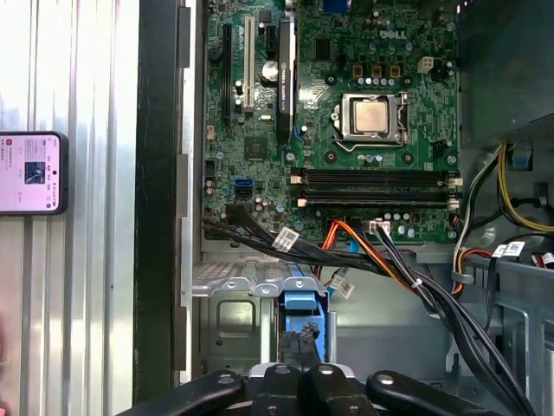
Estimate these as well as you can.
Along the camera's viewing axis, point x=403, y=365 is 13.5 inches out.
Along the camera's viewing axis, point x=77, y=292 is 13.1 inches out.
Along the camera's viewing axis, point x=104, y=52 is 13.3 inches out.
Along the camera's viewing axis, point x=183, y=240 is 6.7 inches out.
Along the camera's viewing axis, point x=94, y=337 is 13.1 inches out.
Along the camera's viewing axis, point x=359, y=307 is 13.5 inches out.
